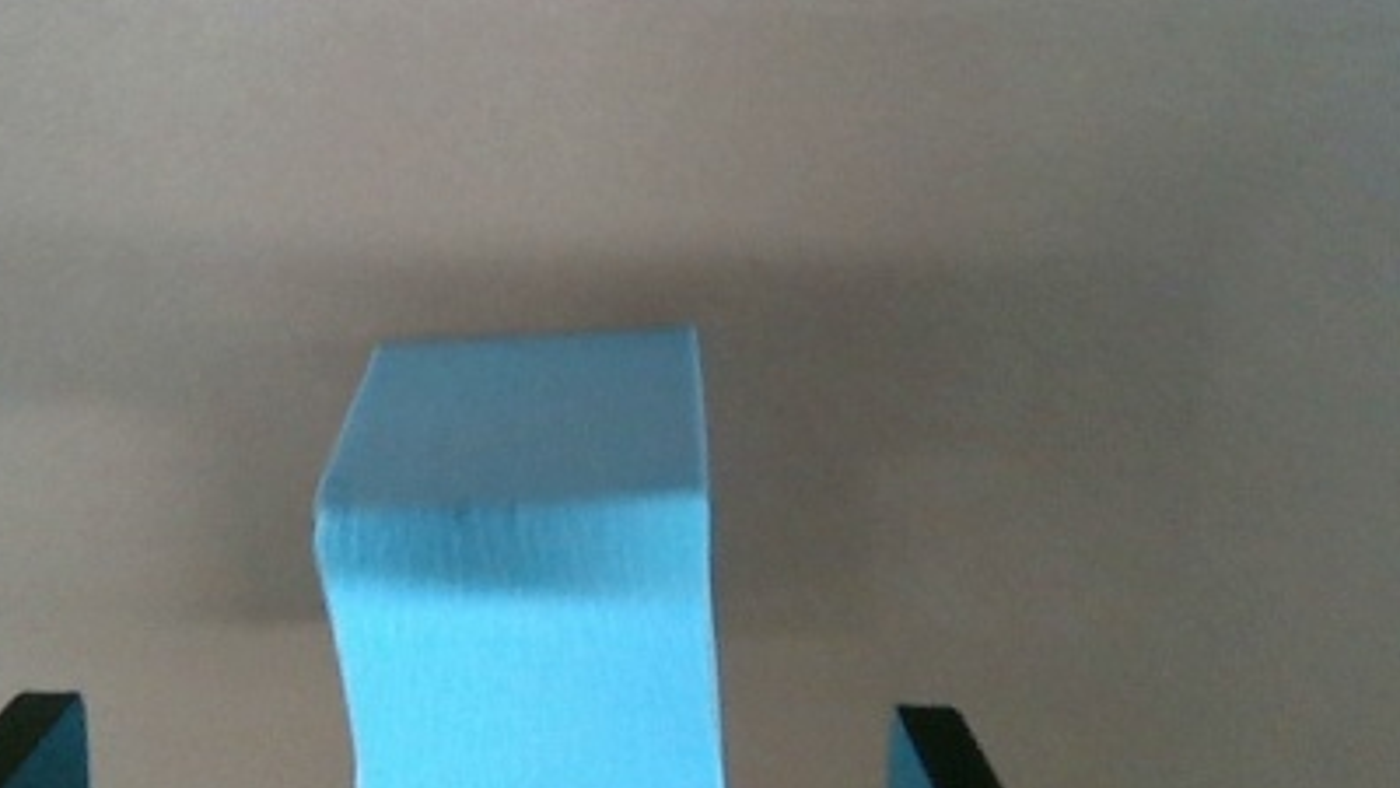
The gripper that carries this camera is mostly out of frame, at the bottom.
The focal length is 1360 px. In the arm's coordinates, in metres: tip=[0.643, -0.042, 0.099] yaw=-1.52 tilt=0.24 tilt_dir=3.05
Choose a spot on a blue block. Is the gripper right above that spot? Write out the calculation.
Blue block: pixel (512, 509)
Spot straight below the gripper: (505, 658)
Gap right in the picture ≈ 0.001 m
Gap up in the picture ≈ 0.023 m
Picture right, in the arm's axes = (cos(yaw), sin(yaw)) = (cos(-1.52), sin(-1.52)) = (0.051, -0.999)
Picture up, in the arm's axes = (-sin(yaw), cos(yaw)) = (0.999, 0.051)
Move = gap right × picture right + gap up × picture up = 0.001 × (0.051, -0.999) + 0.023 × (0.999, 0.051) = (0.023, 0.000) m
Target = tip + move = (0.643, -0.042) + (0.023, 0.000) = (0.666, -0.042) m
Distance to move = √(0.023² + 0.000²) = 0.023 m
Lined up (within 0.02 m)? 0.023 ≥ 0.02, so no
